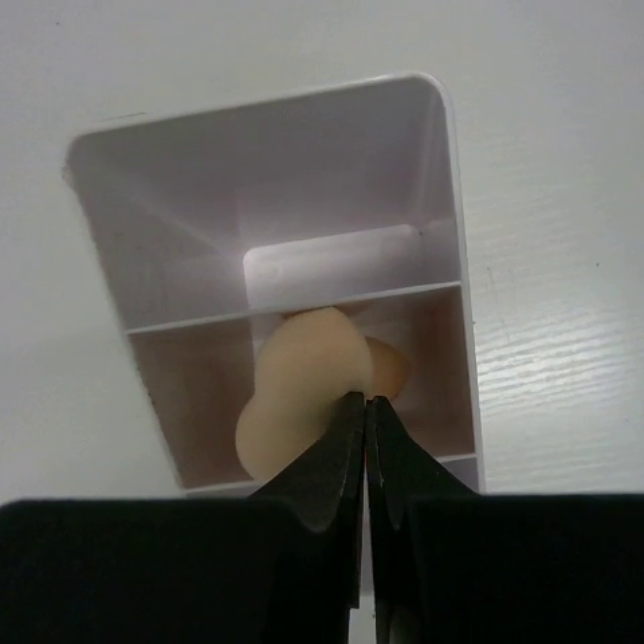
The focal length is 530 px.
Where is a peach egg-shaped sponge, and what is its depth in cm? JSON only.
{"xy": [315, 358], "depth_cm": 14.3}
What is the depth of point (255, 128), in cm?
13.4
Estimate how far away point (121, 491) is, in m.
0.256
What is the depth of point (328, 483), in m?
0.084
